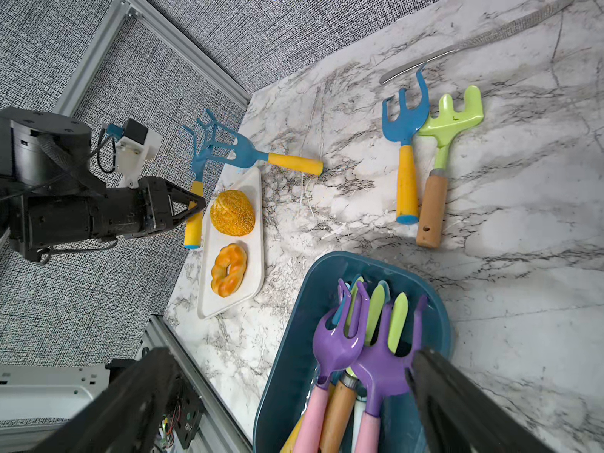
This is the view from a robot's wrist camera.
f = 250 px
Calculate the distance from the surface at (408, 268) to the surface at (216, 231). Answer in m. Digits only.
0.502
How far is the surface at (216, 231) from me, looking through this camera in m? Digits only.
0.664
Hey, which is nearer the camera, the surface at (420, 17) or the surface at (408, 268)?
surface at (408, 268)
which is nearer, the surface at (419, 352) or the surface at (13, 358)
surface at (419, 352)
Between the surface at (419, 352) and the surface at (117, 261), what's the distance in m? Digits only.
0.834
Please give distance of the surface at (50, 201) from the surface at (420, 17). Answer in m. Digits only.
0.594
